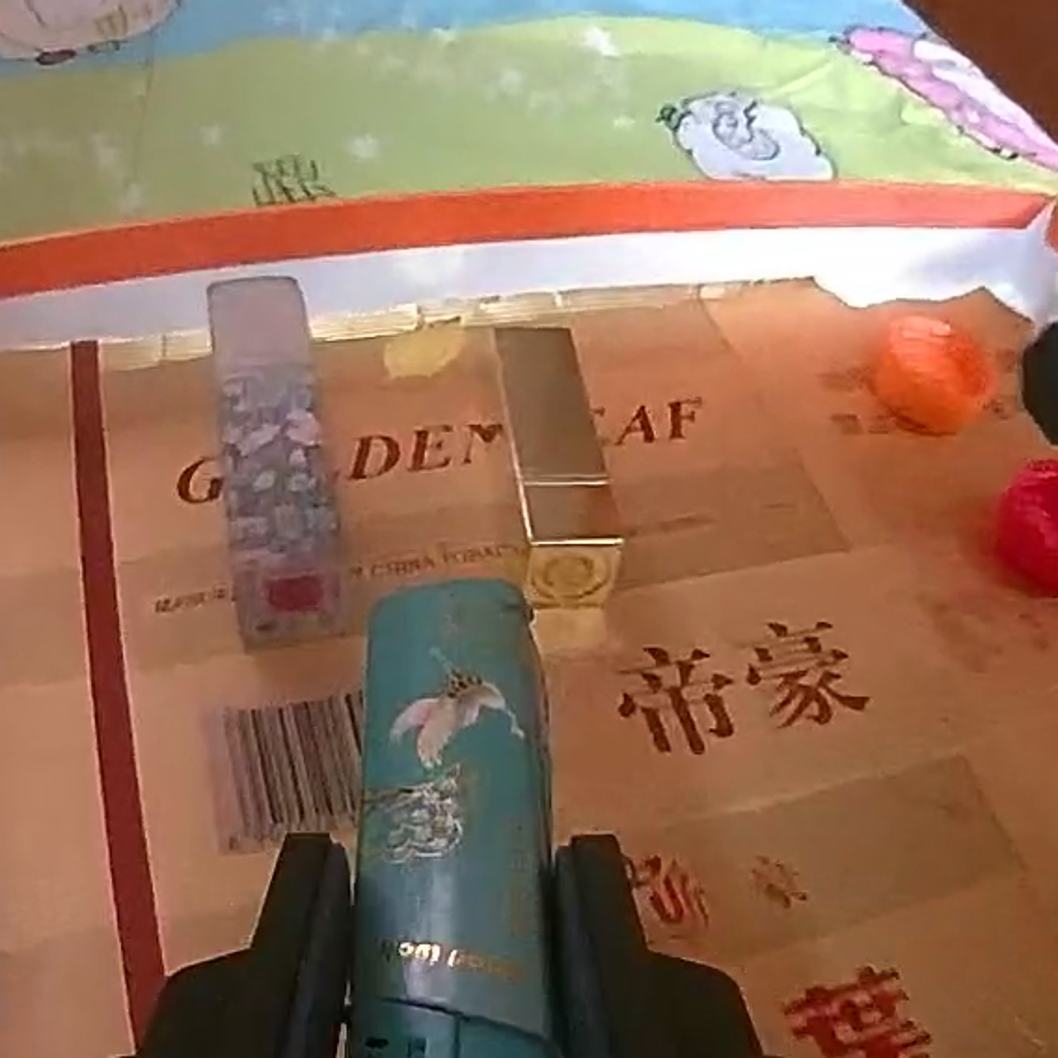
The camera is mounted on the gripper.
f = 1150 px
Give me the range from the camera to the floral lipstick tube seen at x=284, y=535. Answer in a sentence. The floral lipstick tube seen at x=284, y=535 has a depth from the camera of 19.5 cm.
